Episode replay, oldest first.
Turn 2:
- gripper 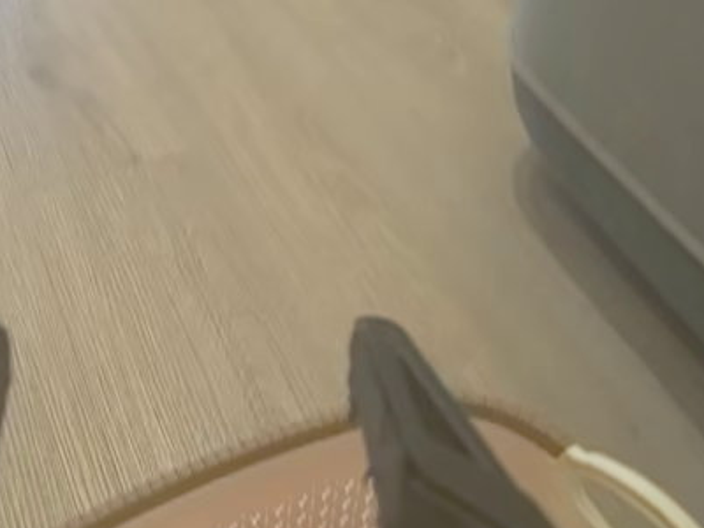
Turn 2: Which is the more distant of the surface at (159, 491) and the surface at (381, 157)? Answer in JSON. {"result": "surface at (381, 157)"}
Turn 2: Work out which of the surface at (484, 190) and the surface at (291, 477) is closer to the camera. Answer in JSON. {"result": "surface at (291, 477)"}
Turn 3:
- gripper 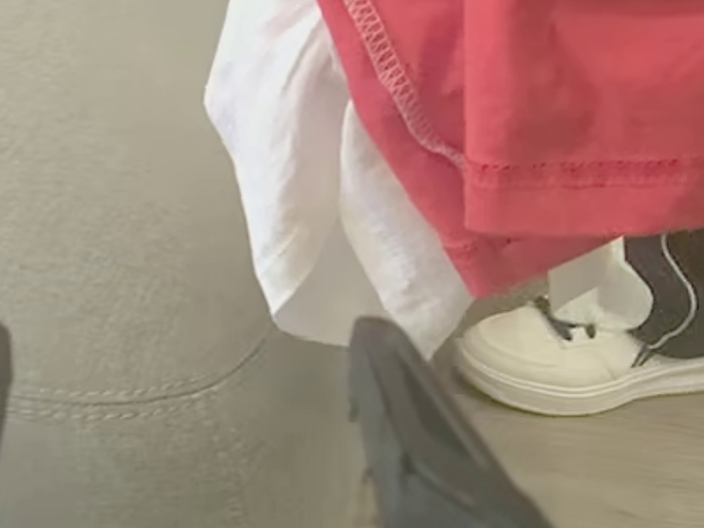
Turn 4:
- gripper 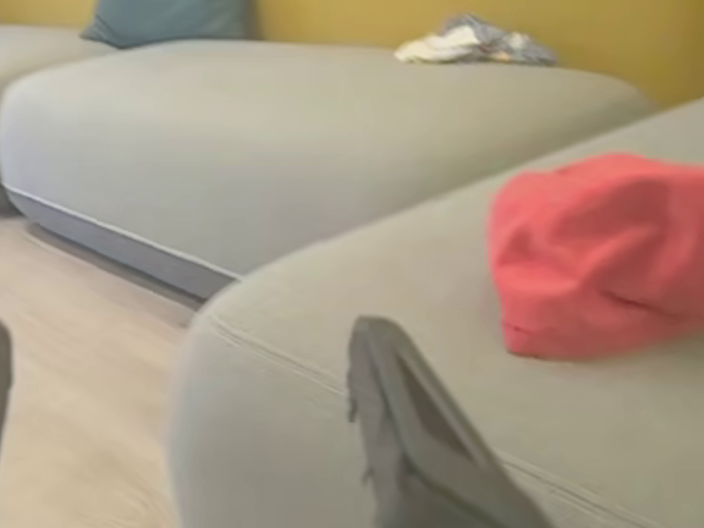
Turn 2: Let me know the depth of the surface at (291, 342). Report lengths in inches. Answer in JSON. {"result_in": 24.3}
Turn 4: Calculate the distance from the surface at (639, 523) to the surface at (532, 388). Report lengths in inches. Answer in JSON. {"result_in": 3.8}
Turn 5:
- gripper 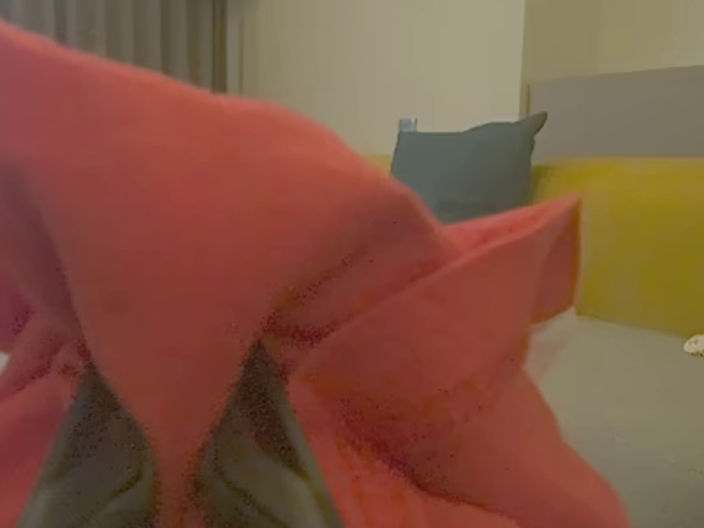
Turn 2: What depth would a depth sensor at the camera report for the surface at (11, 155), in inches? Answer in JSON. {"result_in": 28.3}
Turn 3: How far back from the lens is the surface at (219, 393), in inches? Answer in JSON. {"result_in": 13.3}
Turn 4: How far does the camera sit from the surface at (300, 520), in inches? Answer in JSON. {"result_in": 22.9}
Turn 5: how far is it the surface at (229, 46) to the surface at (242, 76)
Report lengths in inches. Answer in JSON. {"result_in": 8.2}
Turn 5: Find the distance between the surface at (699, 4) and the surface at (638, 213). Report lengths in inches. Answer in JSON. {"result_in": 34.2}
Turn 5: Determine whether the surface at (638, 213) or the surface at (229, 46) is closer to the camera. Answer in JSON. {"result": "surface at (638, 213)"}
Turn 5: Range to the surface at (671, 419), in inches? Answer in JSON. {"result_in": 45.1}
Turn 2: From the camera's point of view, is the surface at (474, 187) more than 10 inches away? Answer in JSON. {"result": true}
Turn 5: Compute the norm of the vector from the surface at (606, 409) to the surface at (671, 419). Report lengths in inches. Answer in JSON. {"result_in": 3.1}
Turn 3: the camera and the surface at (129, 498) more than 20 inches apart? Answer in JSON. {"result": false}
